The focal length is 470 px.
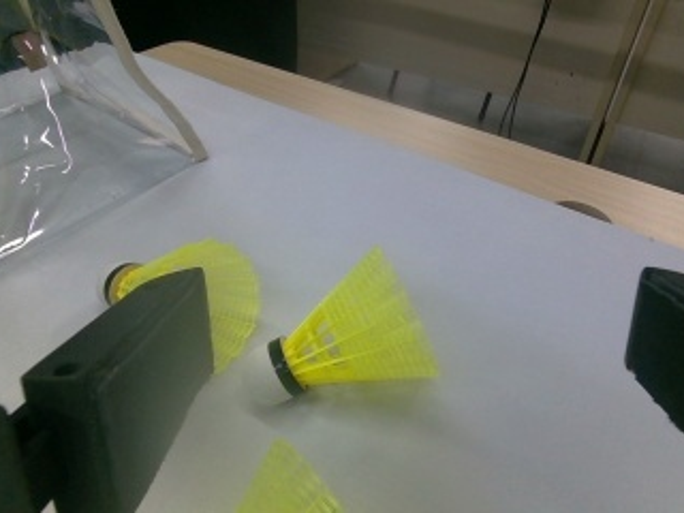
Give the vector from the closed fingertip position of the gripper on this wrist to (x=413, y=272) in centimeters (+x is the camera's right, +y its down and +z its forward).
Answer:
(2.5, 0.3, 16.0)

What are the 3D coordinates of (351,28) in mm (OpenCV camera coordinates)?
(34, -761, 1548)

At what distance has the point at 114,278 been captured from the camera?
235 millimetres

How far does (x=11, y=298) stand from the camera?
0.876ft

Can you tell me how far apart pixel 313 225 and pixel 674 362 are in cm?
24.3

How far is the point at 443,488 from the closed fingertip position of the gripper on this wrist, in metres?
0.12

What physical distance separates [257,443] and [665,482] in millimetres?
170

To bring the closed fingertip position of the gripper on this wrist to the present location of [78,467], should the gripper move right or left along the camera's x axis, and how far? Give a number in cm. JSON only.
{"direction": "left", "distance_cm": 4.8}

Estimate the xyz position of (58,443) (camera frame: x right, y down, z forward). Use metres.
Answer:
(-0.032, 0.021, 0.055)

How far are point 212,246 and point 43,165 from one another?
9.15 inches

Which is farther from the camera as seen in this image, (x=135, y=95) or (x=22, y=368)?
(x=135, y=95)

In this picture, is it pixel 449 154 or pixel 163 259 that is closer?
pixel 163 259

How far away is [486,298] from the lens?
25.4cm

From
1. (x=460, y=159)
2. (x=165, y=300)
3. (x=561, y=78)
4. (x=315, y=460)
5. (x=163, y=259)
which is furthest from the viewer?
(x=561, y=78)

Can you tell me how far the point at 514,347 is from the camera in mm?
230

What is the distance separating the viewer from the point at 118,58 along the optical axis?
0.29 metres

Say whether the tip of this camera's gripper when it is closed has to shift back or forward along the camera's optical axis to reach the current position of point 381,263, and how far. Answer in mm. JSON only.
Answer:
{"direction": "forward", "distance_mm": 81}

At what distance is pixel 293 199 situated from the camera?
32.6cm

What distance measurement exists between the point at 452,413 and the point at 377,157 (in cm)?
21.7

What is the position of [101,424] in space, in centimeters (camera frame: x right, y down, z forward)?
(-2.7, 1.9, 5.5)

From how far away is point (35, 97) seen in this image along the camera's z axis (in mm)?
439

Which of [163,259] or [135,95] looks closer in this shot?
[163,259]

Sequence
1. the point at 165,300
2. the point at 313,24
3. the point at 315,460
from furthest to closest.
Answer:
the point at 313,24
the point at 315,460
the point at 165,300

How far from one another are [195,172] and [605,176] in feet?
1.09

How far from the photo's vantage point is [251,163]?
361 mm

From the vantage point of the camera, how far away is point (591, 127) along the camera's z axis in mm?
1279

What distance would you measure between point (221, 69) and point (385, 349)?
47.3 cm
